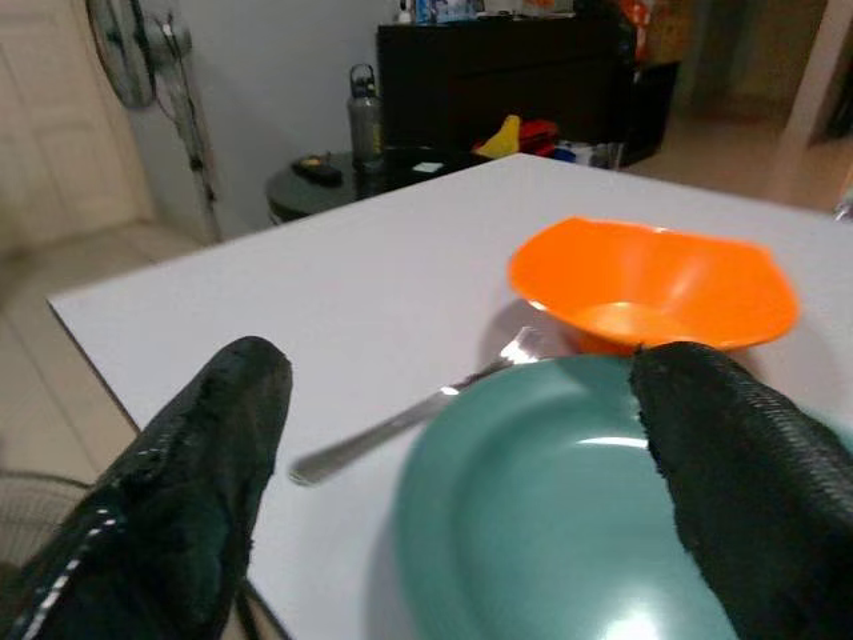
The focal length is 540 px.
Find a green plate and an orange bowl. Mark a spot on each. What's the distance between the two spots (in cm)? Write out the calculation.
Green plate: at (533, 522), depth ≈ 24.4 cm
Orange bowl: at (653, 286), depth ≈ 40.2 cm
Gap across the image ≈ 16.6 cm
Depth gap = 40.2 - 24.4 = 15.8 cm
Straight-line distance = √(gap across the image² + depth gap²) = √(16.6² + 15.8²) = 22.9 cm
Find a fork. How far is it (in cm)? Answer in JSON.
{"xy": [407, 422], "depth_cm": 31.7}
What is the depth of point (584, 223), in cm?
41.6
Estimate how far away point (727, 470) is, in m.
0.073
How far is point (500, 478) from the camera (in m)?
0.258
